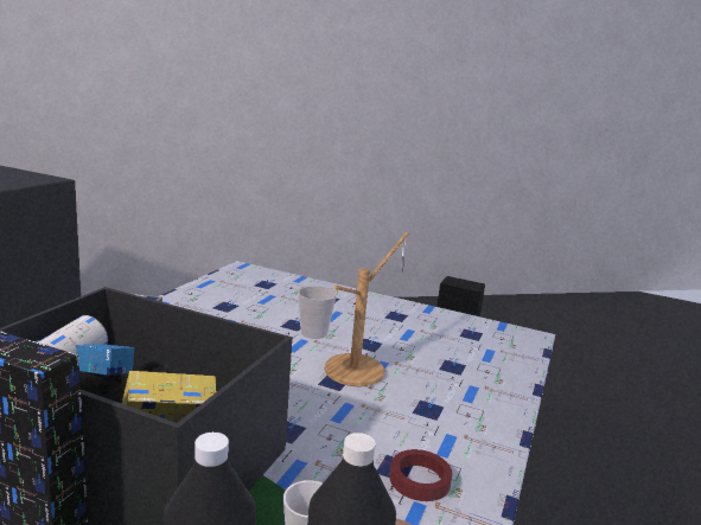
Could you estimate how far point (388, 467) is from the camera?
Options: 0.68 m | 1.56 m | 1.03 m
1.03 m
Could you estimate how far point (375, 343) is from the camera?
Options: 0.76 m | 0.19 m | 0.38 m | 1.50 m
1.50 m
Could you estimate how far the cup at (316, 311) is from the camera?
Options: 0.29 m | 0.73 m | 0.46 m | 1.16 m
1.16 m
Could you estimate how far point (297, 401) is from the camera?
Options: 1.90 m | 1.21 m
1.21 m
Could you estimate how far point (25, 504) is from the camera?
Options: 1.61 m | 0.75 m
0.75 m
